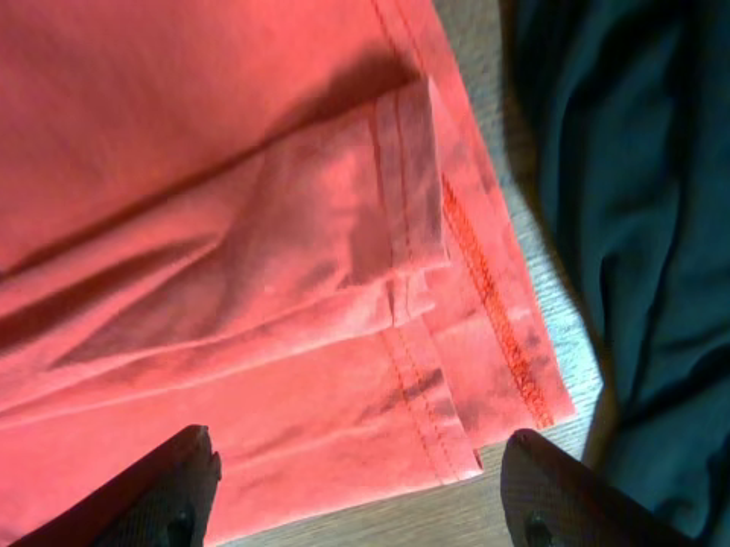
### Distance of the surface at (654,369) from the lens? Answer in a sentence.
Along the camera's viewing axis, the surface at (654,369) is 15.9 centimeters out.

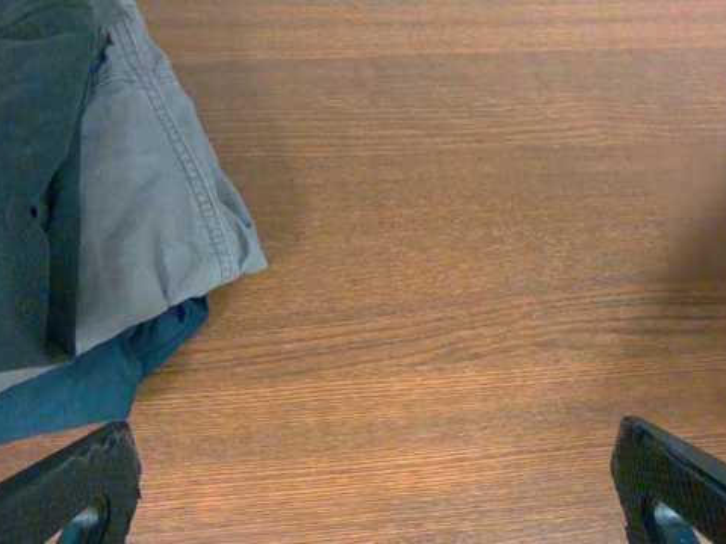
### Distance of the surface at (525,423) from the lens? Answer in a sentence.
Along the camera's viewing axis, the surface at (525,423) is 30.8 centimeters out.

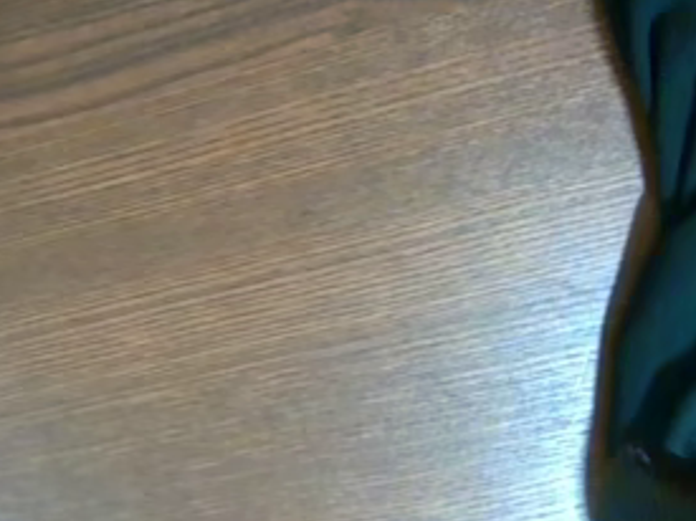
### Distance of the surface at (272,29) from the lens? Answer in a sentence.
Along the camera's viewing axis, the surface at (272,29) is 26.7 centimeters out.

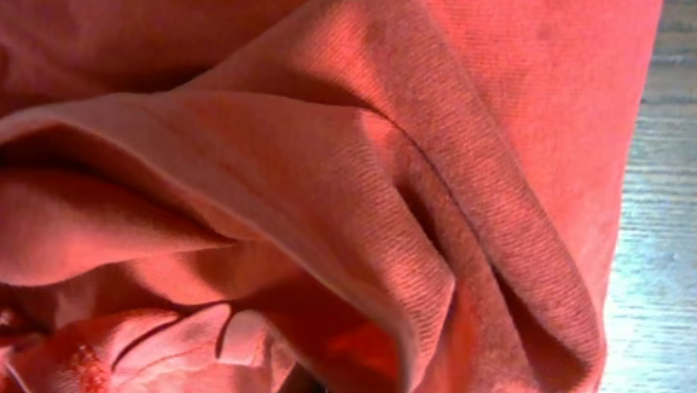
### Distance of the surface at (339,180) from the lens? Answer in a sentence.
Along the camera's viewing axis, the surface at (339,180) is 8.1 centimeters out.

